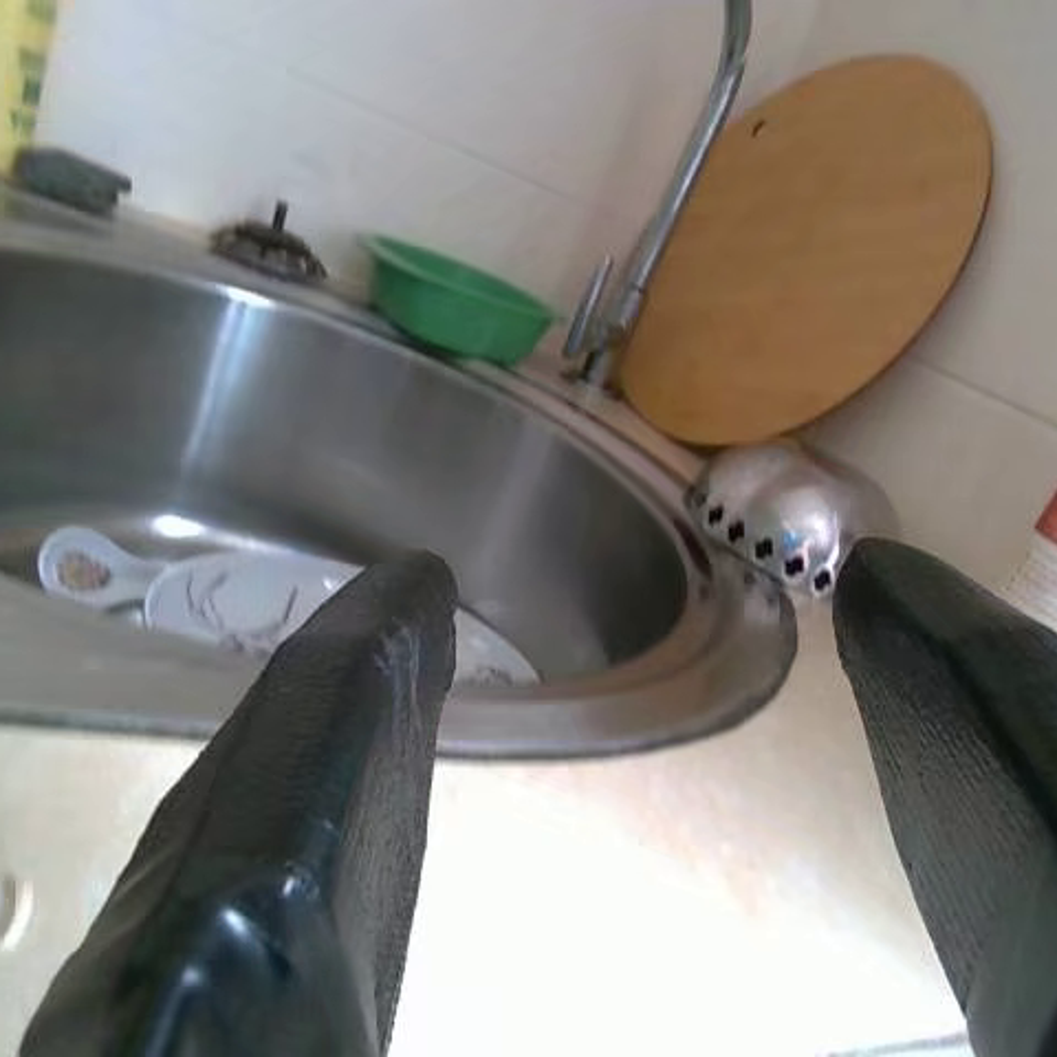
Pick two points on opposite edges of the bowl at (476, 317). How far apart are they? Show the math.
True size ≈ 11.4 cm
Edge pixels: (374, 272), (536, 343)
Size in the image = √((536 − 374)² + (343 − 272)²) = 177 px
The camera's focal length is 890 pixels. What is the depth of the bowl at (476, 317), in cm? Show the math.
Distance from the camera = focal length × true size ÷ size in the image = 890 × 11.4 ÷ 177 = 57.3 cm
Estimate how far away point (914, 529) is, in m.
0.496
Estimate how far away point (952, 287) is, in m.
0.500
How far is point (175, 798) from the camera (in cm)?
6.2
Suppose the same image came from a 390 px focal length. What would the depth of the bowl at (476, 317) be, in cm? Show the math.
Distance from the camera = focal length × true size ÷ size in the image = 390 × 11.4 ÷ 177 = 25.1 cm
